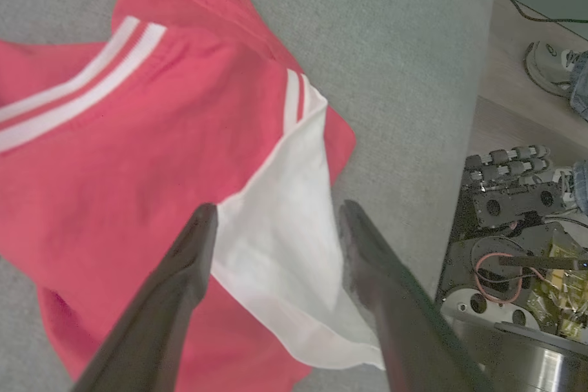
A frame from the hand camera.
Operator: Is the shoe at x=548, y=62 more than 20 centimetres in width? (yes/no)
Robot: no
Operator: Which is the more faraway one, the garment at x=60, y=168 or the shoe at x=548, y=62?
Robot: the shoe
